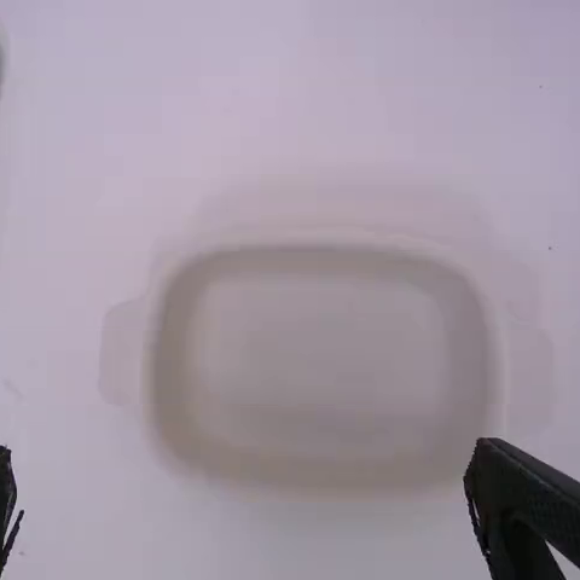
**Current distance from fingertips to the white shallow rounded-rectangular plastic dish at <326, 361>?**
~203 mm.

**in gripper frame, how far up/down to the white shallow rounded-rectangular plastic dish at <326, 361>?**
Down: 91 mm.

